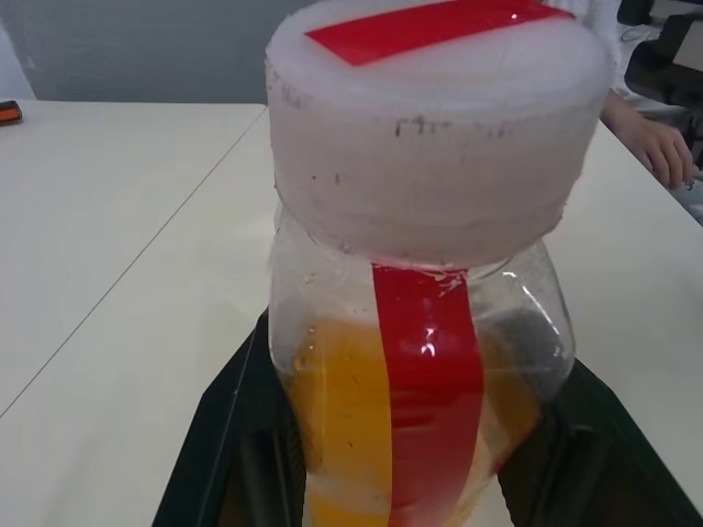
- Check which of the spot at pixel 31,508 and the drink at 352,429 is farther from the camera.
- That's the spot at pixel 31,508.
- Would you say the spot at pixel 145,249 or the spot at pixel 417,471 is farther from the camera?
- The spot at pixel 145,249 is deeper.
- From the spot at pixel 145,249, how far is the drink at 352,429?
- About 28.4 centimeters.
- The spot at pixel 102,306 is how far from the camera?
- 25.5 centimeters, roughly.
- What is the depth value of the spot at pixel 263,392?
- It's roughly 6.3 centimeters from the lens.
